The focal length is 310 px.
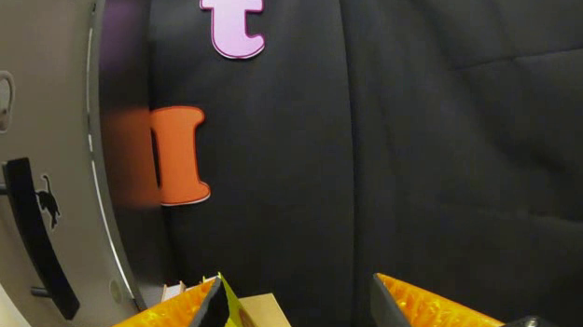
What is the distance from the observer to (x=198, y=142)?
1.095 ft

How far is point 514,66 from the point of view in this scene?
19.3cm

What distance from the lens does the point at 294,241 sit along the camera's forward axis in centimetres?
38.3

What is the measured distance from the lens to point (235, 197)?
355mm

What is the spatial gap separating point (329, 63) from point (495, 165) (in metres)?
0.252

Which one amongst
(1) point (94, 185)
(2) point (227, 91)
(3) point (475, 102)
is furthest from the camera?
(2) point (227, 91)

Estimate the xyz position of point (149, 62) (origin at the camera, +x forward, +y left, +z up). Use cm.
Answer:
(29.5, 16.3, 12.8)

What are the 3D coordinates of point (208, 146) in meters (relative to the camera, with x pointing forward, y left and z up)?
(0.338, 0.097, 0.021)

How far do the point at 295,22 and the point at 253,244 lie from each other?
0.333m

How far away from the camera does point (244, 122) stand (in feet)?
1.142

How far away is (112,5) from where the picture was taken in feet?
0.443

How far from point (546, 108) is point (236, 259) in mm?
387

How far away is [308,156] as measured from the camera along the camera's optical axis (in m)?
0.377

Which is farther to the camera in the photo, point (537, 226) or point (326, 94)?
point (326, 94)

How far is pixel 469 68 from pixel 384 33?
14.2 cm

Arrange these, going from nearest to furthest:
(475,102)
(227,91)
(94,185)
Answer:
(94,185) → (475,102) → (227,91)

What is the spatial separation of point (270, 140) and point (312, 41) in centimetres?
16.0

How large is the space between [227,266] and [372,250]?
0.199 m

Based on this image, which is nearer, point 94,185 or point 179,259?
point 94,185

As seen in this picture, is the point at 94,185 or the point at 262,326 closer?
the point at 94,185

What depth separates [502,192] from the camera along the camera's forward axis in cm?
22.4

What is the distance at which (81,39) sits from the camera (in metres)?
0.117

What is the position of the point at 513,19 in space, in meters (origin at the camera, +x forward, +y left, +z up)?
(0.179, -0.199, 0.141)
